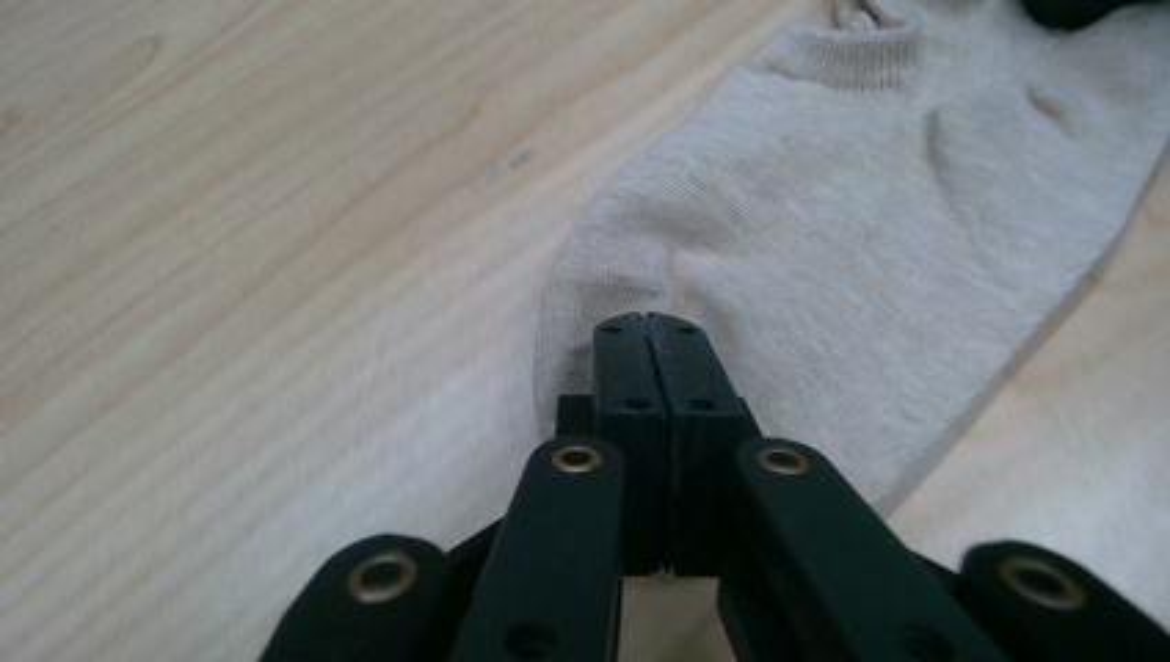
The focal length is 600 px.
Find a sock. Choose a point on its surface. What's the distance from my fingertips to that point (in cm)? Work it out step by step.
Where the fingertips would meet: pixel (636, 371), depth ~ 11.4 cm
Sock: pixel (870, 216), depth ~ 11.3 cm
Ahead = object depth - fingertip depth = 11.3 - 11.4 = -0.1 cm
Right of the fingertips ~ 4.5 cm
Down from the fingertips ~ -2.9 cm
Straight-line distance = sqrt(ahead**2 + right**2 + down**2) = sqrt((-0.1)**2 + 4.5**2 + (-2.9)**2) = 5.4 cm
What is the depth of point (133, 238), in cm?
14.5
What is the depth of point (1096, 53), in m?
0.13
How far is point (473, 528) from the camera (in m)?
0.11
